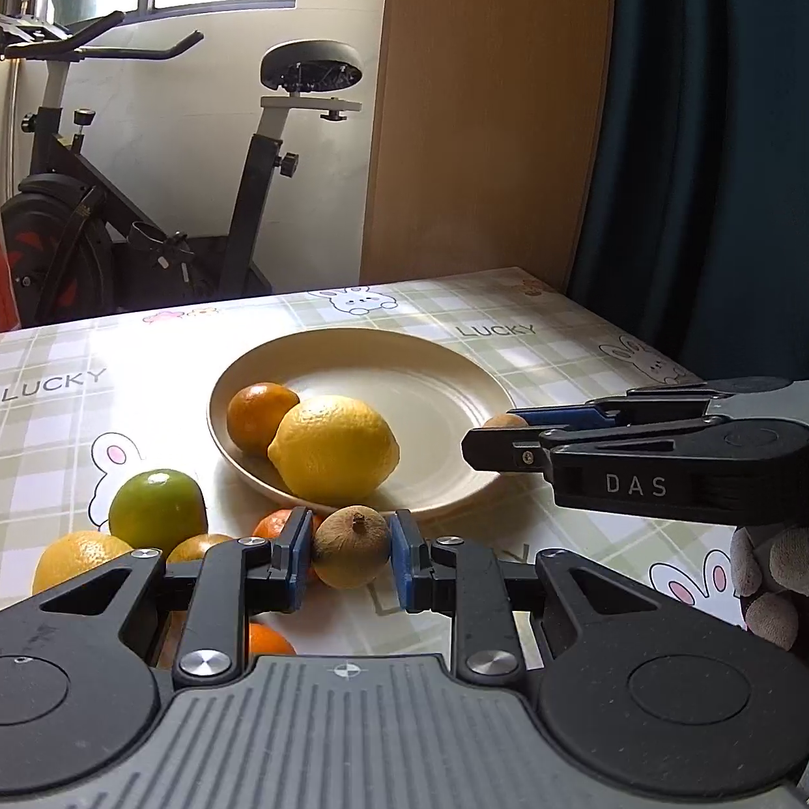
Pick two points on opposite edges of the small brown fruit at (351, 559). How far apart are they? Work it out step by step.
Real size ≈ 2.4 cm
Edge pixels: (351, 506), (351, 589)
Apparent size = 589 - 506 = 83 px
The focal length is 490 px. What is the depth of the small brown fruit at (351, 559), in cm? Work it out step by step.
Distance from the camera = focal length × real size / apparent size = 490 × 2.4 / 83 = 14.2 cm
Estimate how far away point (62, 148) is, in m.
0.886
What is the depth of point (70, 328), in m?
0.419
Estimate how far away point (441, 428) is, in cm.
31.8
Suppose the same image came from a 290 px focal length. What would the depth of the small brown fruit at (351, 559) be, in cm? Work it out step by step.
Distance from the camera = focal length × real size / apparent size = 290 × 2.4 / 83 = 8.4 cm
